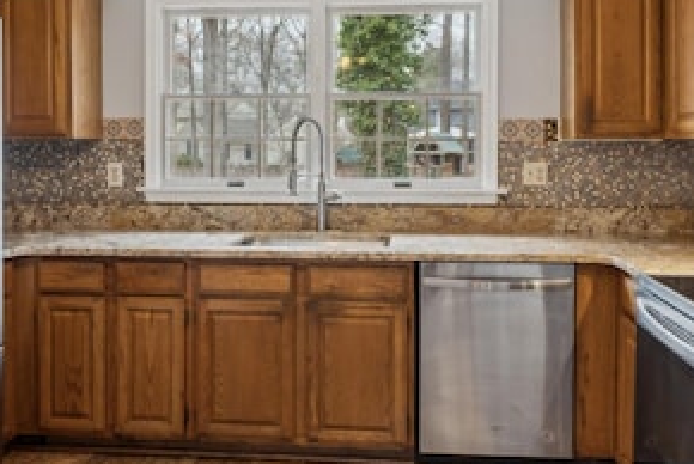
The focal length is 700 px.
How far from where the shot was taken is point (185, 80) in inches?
143

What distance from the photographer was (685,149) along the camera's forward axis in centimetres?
330

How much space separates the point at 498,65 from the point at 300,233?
1.29m

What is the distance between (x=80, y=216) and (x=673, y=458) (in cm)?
290

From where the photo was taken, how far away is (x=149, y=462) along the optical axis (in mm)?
3031

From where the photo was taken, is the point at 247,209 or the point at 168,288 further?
the point at 247,209

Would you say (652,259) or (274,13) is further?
(274,13)

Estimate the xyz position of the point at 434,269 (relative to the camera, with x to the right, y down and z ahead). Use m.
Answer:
(0.35, 0.13, 2.83)

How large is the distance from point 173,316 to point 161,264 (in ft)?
0.74

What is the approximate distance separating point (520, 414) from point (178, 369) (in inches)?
55.4

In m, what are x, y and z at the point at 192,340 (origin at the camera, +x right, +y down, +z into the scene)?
(-0.64, 0.44, 3.00)

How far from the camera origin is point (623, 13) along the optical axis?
2.99 metres

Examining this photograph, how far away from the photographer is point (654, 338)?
2.25 metres

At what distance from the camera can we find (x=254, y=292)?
9.61ft

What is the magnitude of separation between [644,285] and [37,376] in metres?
2.47

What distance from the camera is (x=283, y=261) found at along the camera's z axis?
9.51ft

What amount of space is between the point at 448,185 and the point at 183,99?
4.79ft

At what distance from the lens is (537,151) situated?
3398 millimetres

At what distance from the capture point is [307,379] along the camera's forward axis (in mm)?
2952

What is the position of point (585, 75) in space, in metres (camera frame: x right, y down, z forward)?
(1.07, -0.71, 3.05)

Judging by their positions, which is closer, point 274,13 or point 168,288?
point 168,288

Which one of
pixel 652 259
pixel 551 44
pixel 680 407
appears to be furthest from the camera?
pixel 551 44

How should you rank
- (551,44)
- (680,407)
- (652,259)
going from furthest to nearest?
(551,44) > (652,259) > (680,407)
